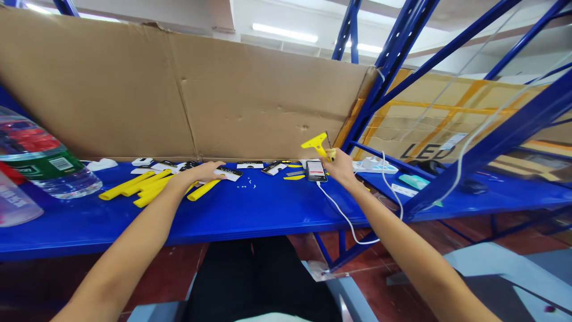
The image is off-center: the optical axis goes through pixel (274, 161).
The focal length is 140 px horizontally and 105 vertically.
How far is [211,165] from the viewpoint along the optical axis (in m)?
0.459

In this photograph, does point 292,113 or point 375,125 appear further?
point 375,125

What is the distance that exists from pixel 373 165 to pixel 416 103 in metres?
0.372

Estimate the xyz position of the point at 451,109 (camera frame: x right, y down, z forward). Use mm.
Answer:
(806, -313, 642)

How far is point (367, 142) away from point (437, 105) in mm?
333

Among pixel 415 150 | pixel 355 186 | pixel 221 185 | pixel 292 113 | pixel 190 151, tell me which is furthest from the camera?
pixel 415 150

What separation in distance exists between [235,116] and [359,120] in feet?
1.651

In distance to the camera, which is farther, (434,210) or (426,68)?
(434,210)

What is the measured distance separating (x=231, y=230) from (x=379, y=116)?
31.21 inches

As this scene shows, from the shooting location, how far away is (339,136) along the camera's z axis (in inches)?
25.56

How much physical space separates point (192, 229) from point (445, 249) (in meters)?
2.066

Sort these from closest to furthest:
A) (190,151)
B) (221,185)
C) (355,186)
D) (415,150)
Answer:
(355,186), (221,185), (190,151), (415,150)

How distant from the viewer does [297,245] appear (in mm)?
1058

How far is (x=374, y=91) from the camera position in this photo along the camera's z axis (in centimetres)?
52.4

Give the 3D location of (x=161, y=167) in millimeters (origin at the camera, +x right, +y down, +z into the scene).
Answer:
(-420, 27, 525)

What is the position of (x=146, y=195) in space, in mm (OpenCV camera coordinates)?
(-359, 128, 396)

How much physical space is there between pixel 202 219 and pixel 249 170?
272 mm

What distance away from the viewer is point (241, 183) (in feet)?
1.649

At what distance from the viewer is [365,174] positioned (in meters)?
0.692

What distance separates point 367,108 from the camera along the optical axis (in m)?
0.554

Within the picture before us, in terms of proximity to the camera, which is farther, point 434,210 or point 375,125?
point 375,125

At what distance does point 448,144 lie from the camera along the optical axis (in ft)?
2.691

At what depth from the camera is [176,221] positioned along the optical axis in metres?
0.370
